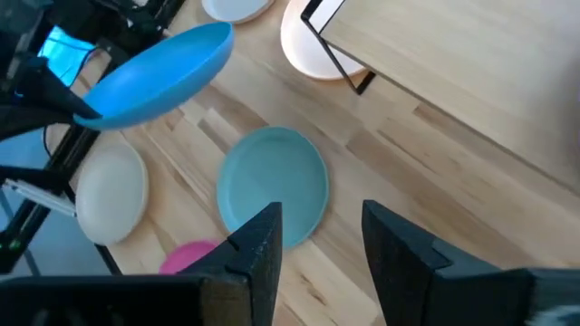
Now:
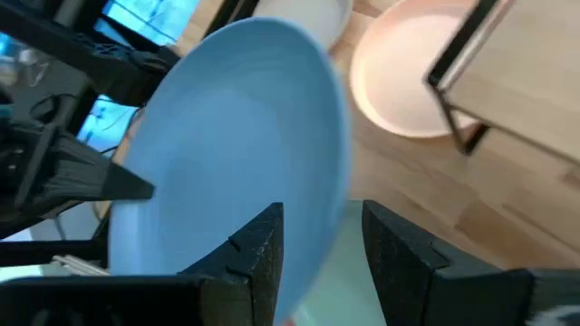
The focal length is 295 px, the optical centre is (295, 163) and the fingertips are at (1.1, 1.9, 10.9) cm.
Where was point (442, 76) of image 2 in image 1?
[311, 15]
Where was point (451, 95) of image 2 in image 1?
[325, 33]
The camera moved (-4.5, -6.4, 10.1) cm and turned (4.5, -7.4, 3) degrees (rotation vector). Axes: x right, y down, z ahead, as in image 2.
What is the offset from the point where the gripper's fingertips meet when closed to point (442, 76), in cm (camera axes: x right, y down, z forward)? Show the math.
Match in image 1: (311, 15)
Lens distortion: small
Without the rotation = (311, 15) rotated by (-4.5, 7.4, -3) degrees = (341, 40)
Shift in x = 341 − 442 = -101 px
Pixels from centre = 341 − 295 = 46 px
Depth = (focal length × move right − pixels from centre × move ahead) / shift = (295 × (-4.5) − 46 × 10.1) / (-101) = (-1327.5 − 464.6) / (-101) = -1792.1 / (-101) = 17.7 cm
Right of the camera = (x − centre x) × depth / focal length = (442 − 295) × 17.7 / 295 = 8.8 cm
Down from the camera = (y − centre y) × depth / focal length = (76 − 163) × 17.7 / 295 = -5.2 cm
From the fingertips = (right, down, depth) − fingertips = (8.8, -5.2, 17.7) − (1.1, 1.9, 10.9) = (7.7, -7.1, 6.8) cm
If I closed now, would that point be between the fingertips? no
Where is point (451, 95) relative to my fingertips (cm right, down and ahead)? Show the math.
Match in image 1: (325, 33)
Lens distortion: small
Without the rotation = (325, 33) rotated by (-4.5, 7.4, -3) degrees = (356, 55)
Shift in x = 356 − 451 = -95 px
Pixels from centre = 356 − 295 = 61 px
Depth = (focal length × move right − pixels from centre × move ahead) / shift = (295 × (-4.5) − 61 × 10.1) / (-95) = (-1327.5 − 616.1) / (-95) = -1943.6 / (-95) = 20.5 cm
Right of the camera = (x − centre x) × depth / focal length = (451 − 295) × 20.5 / 295 = 10.8 cm
Down from the camera = (y − centre y) × depth / focal length = (95 − 163) × 20.5 / 295 = -4.7 cm
From the fingertips = (right, down, depth) − fingertips = (10.8, -4.7, 20.5) − (1.1, 1.9, 10.9) = (9.7, -6.6, 9.6) cm
If I closed now, would that point be between the fingertips? no
